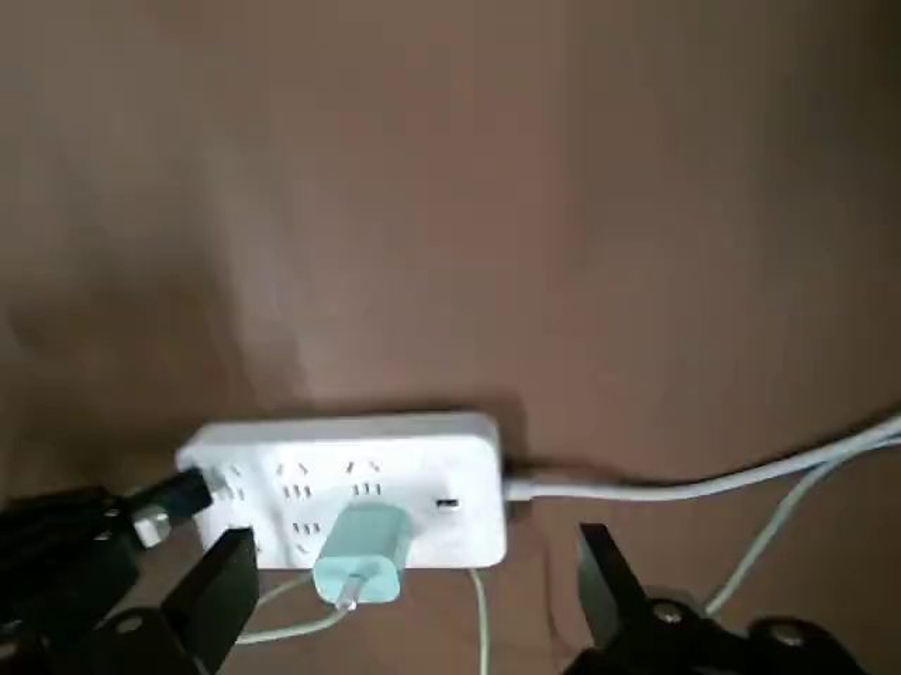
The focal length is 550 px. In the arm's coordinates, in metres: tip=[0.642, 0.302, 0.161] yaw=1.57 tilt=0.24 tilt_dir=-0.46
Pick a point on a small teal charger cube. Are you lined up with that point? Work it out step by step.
Small teal charger cube: pixel (368, 544)
Going straight down, the gripper lands at: (466, 351)
Gap right in the picture ≈ -0.045 m
Gap up in the picture ≈ -0.084 m
Picture right, in the arm's axes = (cos(yaw), sin(yaw)) = (cos(1.57), sin(1.57)) = (0.001, 1.000)
Picture up, in the arm's axes = (-sin(yaw), cos(yaw)) = (-1.000, 0.001)
Move = gap right * picture right + gap up * picture up = -0.045 * (0.001, 1.000) + (-0.084) * (-1.000, 0.001) = (0.084, -0.045) m
Goal = tip + move = (0.642, 0.302) + (0.084, -0.045) = (0.726, 0.257) m
Length of the move = sqrt(0.084^2 + (-0.045)^2) = 0.095 m
Lined up (within 0.02 m)? 0.095 >= 0.02, so no
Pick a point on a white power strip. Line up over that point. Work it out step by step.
White power strip: pixel (286, 477)
Going straight down, the gripper lands at: (466, 351)
Gap right in the picture ≈ -0.099 m
Gap up in the picture ≈ -0.068 m
Picture right, in the arm's axes = (cos(yaw), sin(yaw)) = (cos(1.57), sin(1.57)) = (0.001, 1.000)
Picture up, in the arm's axes = (-sin(yaw), cos(yaw)) = (-1.000, 0.001)
Move = gap right * picture right + gap up * picture up = -0.099 * (0.001, 1.000) + (-0.068) * (-1.000, 0.001) = (0.068, -0.099) m
Goal = tip + move = (0.642, 0.302) + (0.068, -0.099) = (0.710, 0.203) m
Length of the move = sqrt(0.068^2 + (-0.099)^2) = 0.120 m
Lined up already (within 0.02 m)? 0.120 >= 0.02, so no
